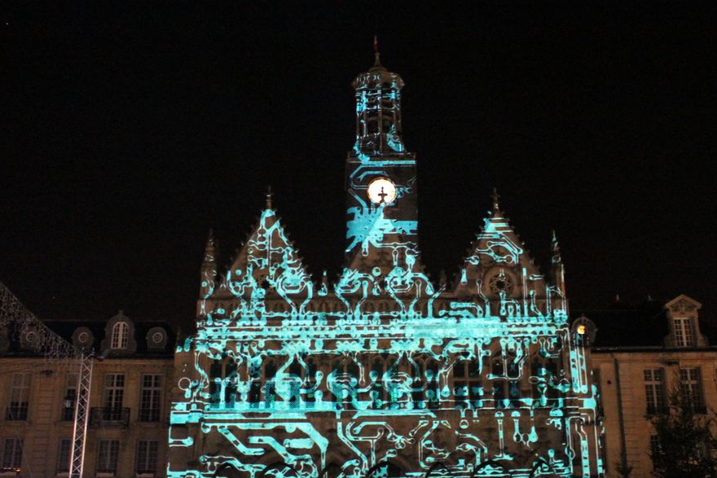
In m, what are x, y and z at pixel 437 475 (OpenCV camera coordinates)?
(3.74, 11.12, 39.18)

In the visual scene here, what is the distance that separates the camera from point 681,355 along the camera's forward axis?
44734 millimetres

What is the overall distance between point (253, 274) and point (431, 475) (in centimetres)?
1347

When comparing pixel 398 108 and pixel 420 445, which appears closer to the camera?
pixel 420 445

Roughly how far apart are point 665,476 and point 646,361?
1292 centimetres

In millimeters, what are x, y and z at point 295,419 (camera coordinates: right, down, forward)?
(-3042, 8716, 40250)

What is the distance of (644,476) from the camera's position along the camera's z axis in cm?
4242

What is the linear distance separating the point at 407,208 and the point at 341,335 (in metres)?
8.99

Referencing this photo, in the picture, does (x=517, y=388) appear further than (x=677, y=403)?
Yes

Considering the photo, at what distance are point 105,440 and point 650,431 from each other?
28.7m

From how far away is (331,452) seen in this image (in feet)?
130

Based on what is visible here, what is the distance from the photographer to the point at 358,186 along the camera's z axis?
47049mm

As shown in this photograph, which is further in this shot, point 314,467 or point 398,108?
point 398,108

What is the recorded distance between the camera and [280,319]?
41.9 meters

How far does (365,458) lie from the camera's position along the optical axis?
39.6 m

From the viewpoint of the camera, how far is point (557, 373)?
134 ft

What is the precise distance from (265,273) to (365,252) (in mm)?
5268

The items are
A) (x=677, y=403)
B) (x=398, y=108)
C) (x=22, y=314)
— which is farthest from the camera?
(x=398, y=108)

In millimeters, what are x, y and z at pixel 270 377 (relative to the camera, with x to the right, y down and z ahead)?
(-4308, 6815, 41137)

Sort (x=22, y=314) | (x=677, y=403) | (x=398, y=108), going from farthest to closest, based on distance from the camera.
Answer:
1. (x=398, y=108)
2. (x=22, y=314)
3. (x=677, y=403)

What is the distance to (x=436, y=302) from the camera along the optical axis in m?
42.1

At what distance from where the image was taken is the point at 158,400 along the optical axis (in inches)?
1780

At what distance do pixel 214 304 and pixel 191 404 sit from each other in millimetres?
5212
